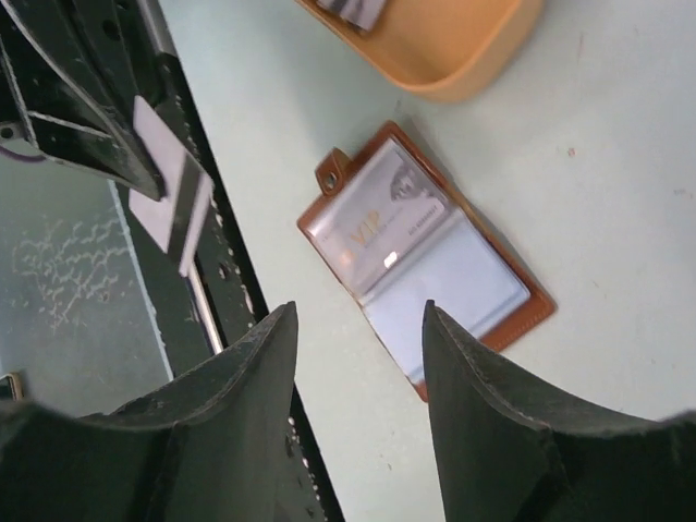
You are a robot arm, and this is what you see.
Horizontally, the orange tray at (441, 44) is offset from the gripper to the right.
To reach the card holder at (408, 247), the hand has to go right.
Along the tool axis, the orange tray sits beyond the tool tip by 8 inches.
